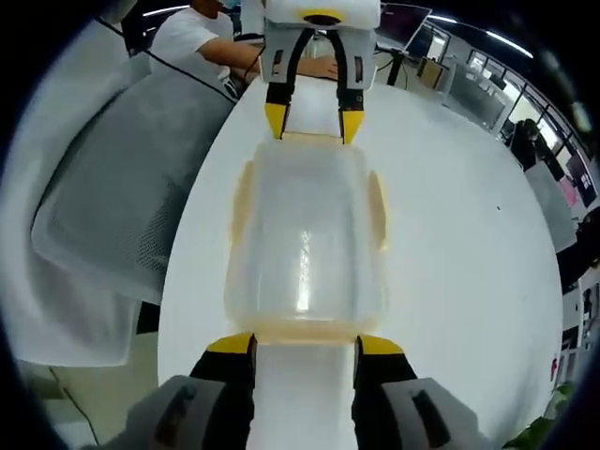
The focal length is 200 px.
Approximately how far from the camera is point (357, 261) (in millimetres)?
184

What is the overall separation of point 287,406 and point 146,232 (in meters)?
0.251

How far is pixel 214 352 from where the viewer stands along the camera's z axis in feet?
0.252

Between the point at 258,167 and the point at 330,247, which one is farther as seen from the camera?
the point at 258,167

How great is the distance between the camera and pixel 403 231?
224mm

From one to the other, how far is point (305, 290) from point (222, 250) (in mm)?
100

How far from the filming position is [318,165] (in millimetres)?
229

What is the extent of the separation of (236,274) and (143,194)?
0.569ft

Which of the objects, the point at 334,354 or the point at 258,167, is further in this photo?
the point at 258,167

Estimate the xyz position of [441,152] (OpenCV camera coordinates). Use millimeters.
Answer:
(297, -180, 313)

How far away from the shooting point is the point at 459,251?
21.6 cm

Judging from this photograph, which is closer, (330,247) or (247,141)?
(330,247)

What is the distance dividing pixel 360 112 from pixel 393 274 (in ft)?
0.577

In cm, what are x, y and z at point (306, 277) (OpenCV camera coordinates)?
(0.4, 3.5, 17.0)

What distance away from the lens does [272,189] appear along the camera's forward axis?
209 mm

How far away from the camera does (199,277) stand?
0.187 metres

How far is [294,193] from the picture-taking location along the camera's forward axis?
208mm

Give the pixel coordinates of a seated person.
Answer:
(202, 42)
